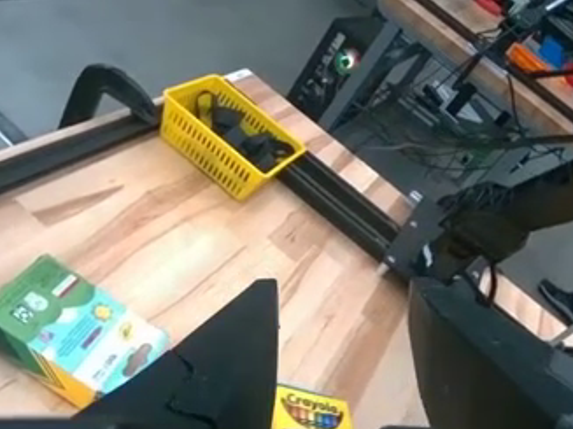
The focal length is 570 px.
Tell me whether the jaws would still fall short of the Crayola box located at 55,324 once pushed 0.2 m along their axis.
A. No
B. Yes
B.
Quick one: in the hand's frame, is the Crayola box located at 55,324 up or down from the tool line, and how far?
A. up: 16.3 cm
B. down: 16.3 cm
B.
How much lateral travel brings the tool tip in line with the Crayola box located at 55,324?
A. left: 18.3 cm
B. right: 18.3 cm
A.
